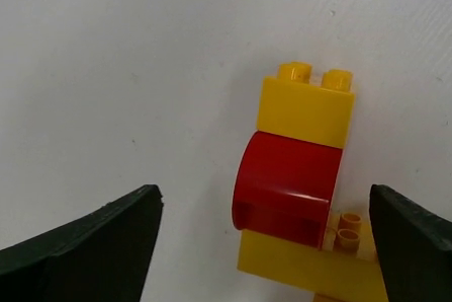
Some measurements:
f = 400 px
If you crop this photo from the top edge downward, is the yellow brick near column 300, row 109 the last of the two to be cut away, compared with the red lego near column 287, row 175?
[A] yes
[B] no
[B] no
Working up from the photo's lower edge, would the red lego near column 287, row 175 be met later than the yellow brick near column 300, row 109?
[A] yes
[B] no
[B] no
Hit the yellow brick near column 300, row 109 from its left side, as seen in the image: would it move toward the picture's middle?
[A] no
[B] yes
[A] no
